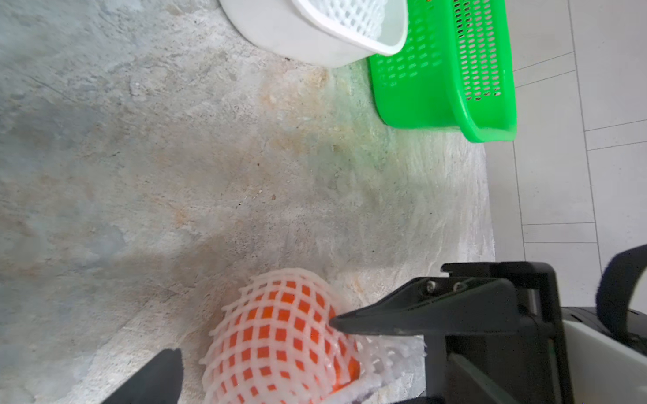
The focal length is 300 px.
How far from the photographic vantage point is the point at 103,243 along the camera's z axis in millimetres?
132

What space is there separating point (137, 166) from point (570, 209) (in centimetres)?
78.1

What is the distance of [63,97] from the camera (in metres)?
0.12

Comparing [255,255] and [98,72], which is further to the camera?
[255,255]

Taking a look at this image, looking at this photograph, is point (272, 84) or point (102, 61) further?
point (272, 84)

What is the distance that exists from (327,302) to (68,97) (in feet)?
0.49

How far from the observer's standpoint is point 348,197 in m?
0.27

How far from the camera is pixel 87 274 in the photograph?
12.7 centimetres

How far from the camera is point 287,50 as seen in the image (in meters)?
0.21

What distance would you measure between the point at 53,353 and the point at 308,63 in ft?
0.73

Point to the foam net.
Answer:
(273,353)

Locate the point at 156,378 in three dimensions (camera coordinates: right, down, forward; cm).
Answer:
(-4.4, 4.3, 7.8)

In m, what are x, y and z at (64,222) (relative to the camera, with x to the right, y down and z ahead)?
(-0.109, 0.008, 0.122)

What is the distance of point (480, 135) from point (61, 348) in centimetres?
32.1

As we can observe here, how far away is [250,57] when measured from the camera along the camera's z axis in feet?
0.65

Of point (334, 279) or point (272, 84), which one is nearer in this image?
point (272, 84)

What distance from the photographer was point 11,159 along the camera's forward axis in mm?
111

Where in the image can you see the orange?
(348, 371)

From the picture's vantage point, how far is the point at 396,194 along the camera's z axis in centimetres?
33.8
